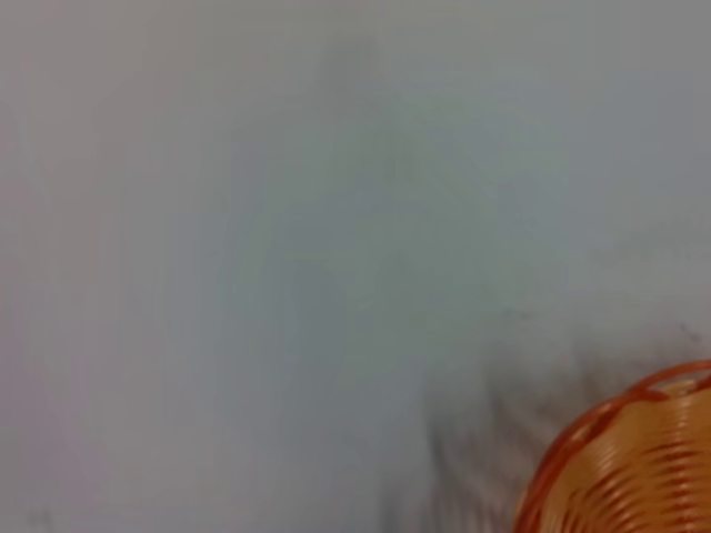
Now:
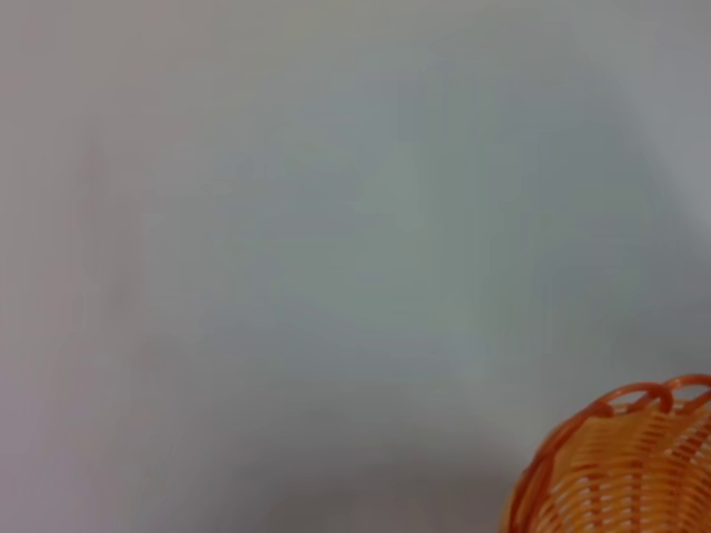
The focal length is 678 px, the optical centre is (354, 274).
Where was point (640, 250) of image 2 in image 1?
out of view
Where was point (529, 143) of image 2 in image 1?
out of view
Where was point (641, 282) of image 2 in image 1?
out of view
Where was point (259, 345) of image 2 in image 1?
[537, 162]
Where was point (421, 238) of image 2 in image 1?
out of view
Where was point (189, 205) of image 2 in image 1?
out of view
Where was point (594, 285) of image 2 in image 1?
out of view
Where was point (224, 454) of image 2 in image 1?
[488, 305]
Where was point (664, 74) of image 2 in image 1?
out of view
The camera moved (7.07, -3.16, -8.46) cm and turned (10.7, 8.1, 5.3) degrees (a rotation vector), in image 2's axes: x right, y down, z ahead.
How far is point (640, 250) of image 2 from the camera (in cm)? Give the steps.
In image 1: out of view, so can't triangulate
Depth ≈ 36.3 cm
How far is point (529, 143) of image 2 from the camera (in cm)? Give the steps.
In image 1: out of view, so can't triangulate
Depth ≈ 38.8 cm
